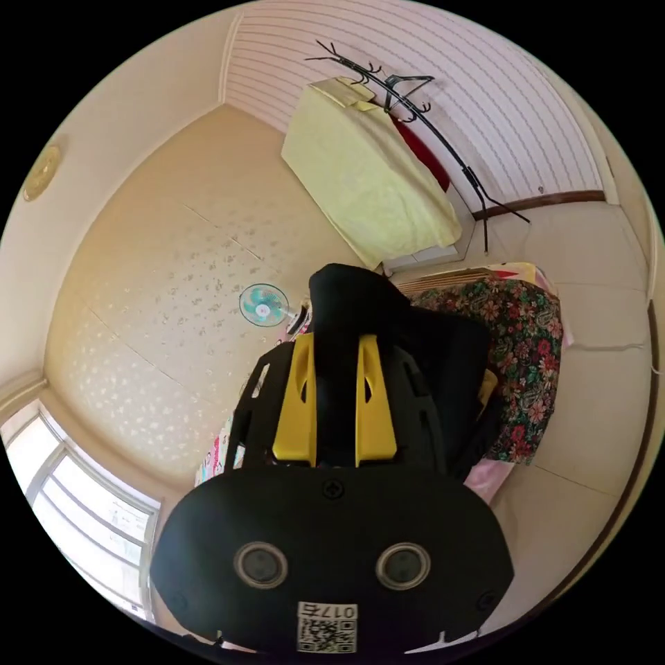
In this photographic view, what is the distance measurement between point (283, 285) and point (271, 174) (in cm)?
107.7

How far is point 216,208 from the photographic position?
123.5cm

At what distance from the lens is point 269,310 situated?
1.351 meters

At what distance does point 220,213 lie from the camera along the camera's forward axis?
1260 mm

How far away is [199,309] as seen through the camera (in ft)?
4.521

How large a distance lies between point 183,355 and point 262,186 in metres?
1.640

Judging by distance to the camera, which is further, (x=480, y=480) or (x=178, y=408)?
(x=178, y=408)

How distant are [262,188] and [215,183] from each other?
1.426 ft

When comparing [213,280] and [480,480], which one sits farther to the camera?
[213,280]

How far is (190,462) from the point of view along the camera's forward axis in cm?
156.5

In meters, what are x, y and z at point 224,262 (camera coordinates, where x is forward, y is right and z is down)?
(1.382, -0.890, -0.649)

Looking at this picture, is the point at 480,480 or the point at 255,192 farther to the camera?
the point at 255,192

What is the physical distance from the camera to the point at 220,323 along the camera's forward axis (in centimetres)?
147.6

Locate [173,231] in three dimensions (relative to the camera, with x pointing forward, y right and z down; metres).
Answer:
(1.130, -1.317, -0.905)

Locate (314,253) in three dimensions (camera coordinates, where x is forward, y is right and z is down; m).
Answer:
(1.654, -0.157, -0.789)

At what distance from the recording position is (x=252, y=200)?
52.63 inches

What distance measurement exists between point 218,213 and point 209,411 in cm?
179.5

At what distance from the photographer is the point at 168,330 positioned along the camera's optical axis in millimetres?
1295

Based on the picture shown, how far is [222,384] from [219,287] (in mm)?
857

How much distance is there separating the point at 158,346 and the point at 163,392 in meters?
0.438

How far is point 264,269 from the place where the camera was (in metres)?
1.526
